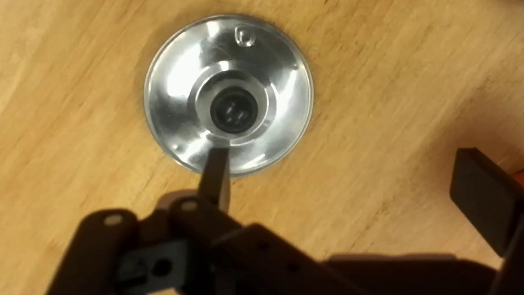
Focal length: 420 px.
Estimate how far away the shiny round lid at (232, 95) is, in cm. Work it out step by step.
Actual size: about 9.4 cm
Opposite edges: (144, 95), (312, 95)
Size in pixels = 312 - 144 = 168 px
Distance = focal length * actual size / size in pixels = 420 * 9.4 / 168 = 23.5 cm
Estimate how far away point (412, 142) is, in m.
0.274
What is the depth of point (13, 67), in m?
0.219
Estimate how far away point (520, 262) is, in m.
0.085
